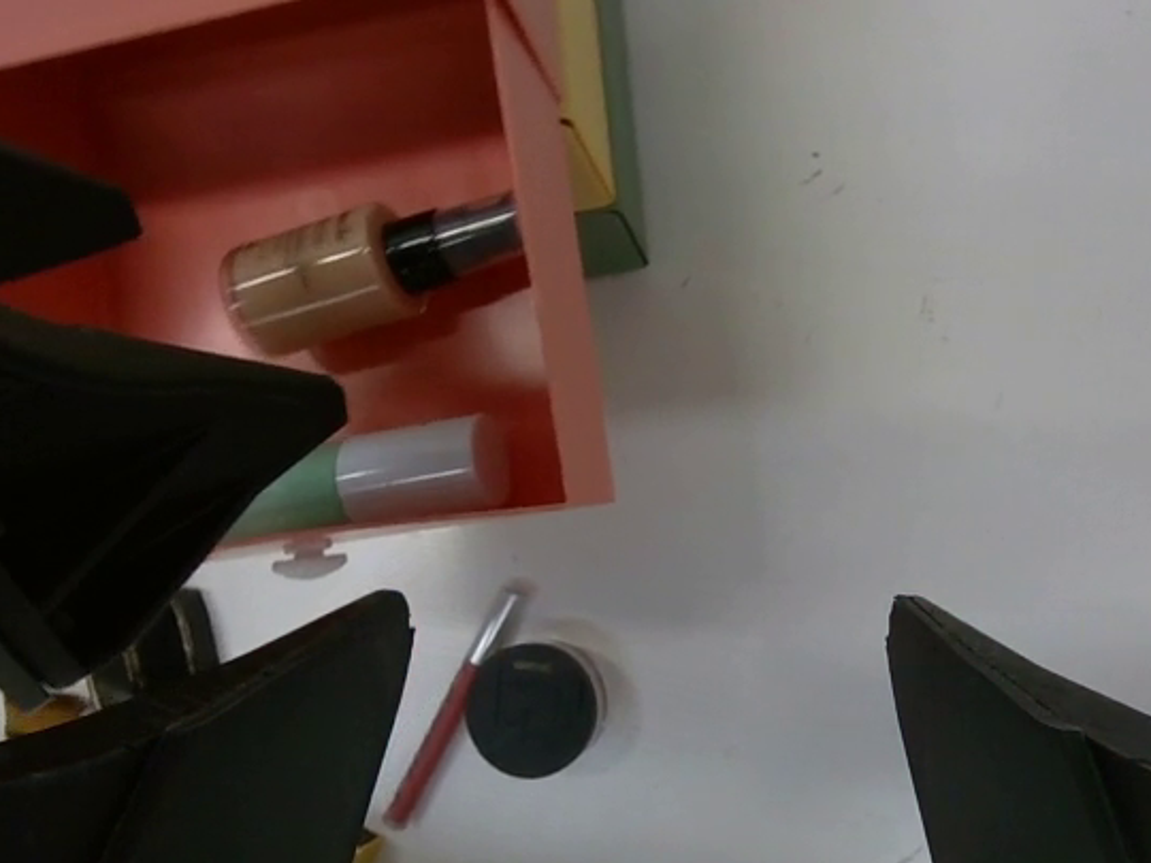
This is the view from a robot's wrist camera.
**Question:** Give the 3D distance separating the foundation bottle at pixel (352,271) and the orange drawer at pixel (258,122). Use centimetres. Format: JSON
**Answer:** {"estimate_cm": 8.3}

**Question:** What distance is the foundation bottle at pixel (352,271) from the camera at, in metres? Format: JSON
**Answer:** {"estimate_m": 0.248}

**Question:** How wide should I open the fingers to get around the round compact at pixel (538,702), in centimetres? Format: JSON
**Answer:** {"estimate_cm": 6.5}

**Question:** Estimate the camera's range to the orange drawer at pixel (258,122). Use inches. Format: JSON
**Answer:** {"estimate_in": 11.1}

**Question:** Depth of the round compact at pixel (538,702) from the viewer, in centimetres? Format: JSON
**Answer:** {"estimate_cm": 38.5}

